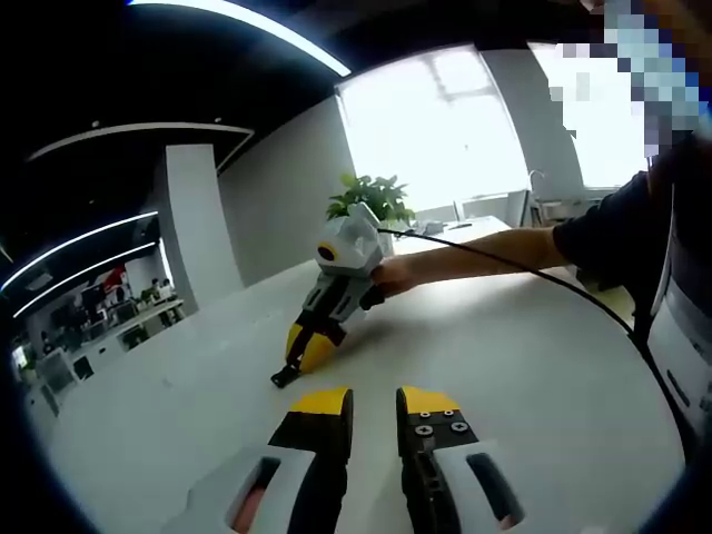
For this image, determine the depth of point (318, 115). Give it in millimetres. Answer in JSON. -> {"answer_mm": 2451}
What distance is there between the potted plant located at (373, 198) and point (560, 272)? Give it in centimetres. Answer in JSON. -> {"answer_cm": 77.9}
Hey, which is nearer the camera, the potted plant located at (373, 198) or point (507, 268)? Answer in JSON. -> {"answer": "point (507, 268)"}
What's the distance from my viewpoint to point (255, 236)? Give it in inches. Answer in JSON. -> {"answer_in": 131.5}
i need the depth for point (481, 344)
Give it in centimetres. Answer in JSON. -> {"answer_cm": 21.0}
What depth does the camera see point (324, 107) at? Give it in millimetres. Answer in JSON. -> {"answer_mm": 2392}
